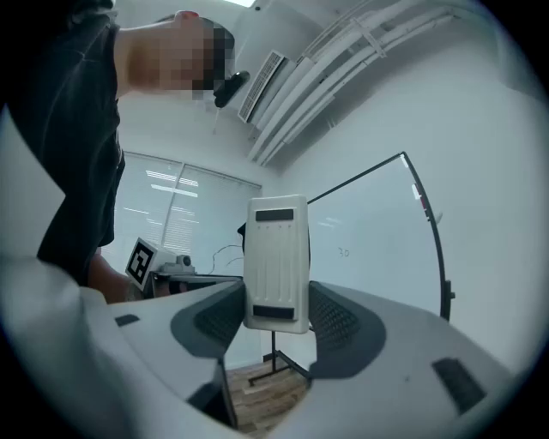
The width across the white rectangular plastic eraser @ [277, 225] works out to five centimetres.
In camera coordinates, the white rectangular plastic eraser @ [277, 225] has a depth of ten centimetres.
